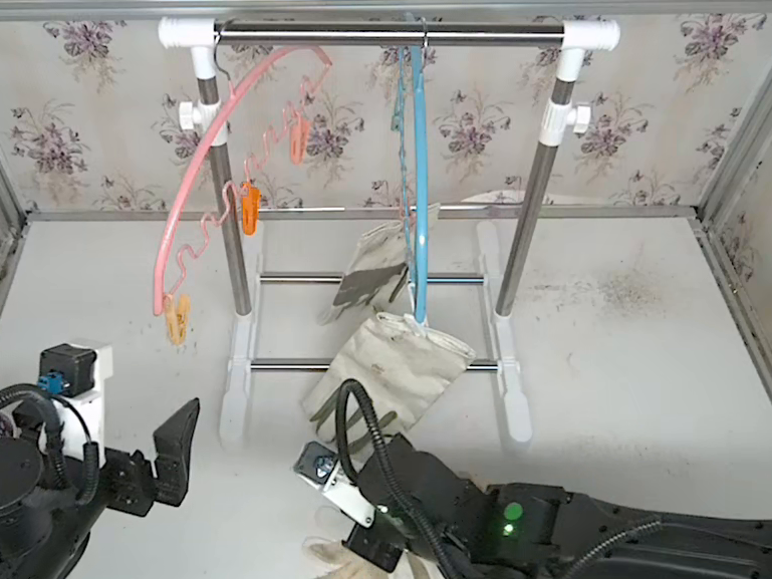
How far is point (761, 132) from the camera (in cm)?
112.9
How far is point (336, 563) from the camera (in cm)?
85.3
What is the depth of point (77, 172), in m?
1.212
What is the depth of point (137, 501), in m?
0.568
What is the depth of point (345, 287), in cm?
97.8
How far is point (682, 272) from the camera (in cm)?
117.0
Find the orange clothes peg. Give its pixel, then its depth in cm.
(251, 209), 87.2 cm
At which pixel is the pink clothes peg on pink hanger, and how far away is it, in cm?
(299, 131), 92.6 cm
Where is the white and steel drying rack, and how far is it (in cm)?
(201, 39), 70.2 cm
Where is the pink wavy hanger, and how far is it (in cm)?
(162, 244), 72.5 cm
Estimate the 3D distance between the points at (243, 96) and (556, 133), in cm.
33.5
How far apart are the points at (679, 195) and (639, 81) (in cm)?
26.4
